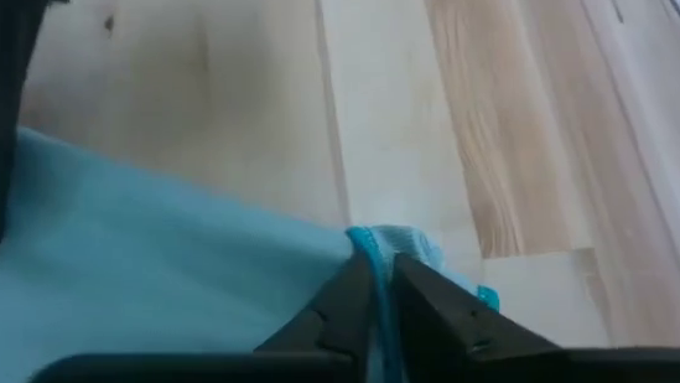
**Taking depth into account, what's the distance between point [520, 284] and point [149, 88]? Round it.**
Roughly 6 in.

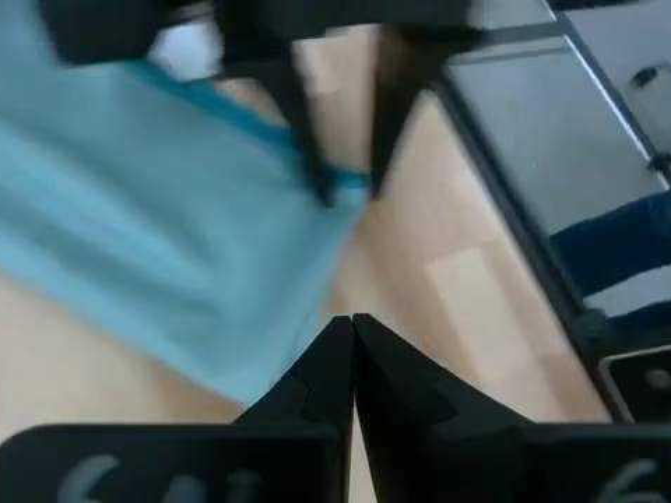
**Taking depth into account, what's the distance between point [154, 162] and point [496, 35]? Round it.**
Roughly 69 in.

